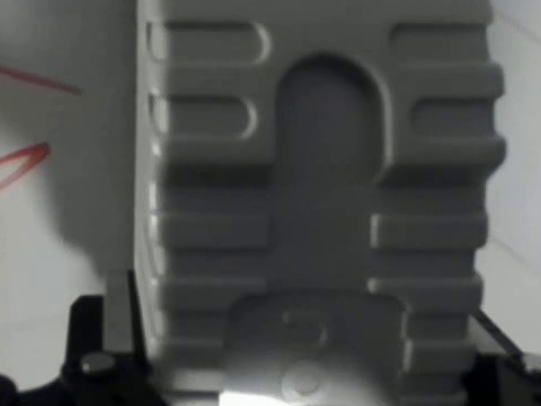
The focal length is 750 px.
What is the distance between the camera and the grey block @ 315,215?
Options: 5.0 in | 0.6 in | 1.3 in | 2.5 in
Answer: 5.0 in
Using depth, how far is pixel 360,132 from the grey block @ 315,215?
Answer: 0.6 in.
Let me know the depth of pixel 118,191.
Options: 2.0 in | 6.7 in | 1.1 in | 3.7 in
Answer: 6.7 in
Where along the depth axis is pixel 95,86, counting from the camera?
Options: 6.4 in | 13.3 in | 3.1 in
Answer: 6.4 in
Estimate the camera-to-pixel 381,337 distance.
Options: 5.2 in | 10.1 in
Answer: 5.2 in
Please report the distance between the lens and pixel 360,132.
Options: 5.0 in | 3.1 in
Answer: 5.0 in
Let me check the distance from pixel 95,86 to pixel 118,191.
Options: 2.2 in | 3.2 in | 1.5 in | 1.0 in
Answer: 1.0 in
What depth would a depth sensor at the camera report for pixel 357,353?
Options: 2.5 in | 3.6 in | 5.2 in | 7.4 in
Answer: 5.2 in
